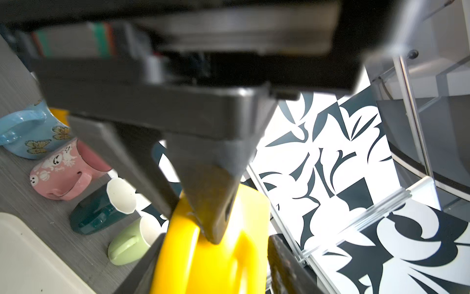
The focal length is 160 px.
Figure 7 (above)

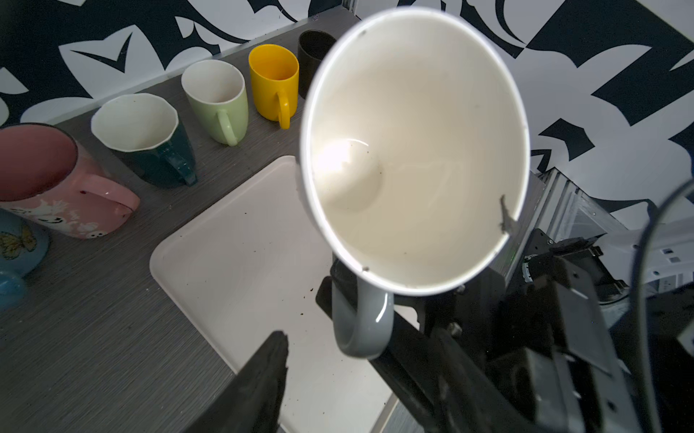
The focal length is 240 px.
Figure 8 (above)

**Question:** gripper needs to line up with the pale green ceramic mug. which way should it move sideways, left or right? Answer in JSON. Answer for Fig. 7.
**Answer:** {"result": "left"}

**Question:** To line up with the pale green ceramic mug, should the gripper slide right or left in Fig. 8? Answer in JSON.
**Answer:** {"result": "left"}

